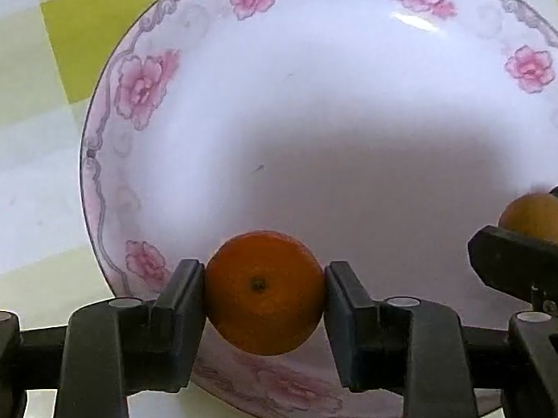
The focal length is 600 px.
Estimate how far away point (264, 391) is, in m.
0.15
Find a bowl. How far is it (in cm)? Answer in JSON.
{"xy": [363, 100], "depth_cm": 22.4}
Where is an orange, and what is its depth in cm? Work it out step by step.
Pixel: (264, 284)
Edge pixels: (264, 231), (264, 354)
Size in pixels = 354 - 231 = 123 px
True size ≈ 3.1 cm
Depth = focal length * true size / size in pixels = 600 * 3.1 / 123 = 15.1 cm
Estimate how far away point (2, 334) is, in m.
0.09
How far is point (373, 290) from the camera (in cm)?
19.0
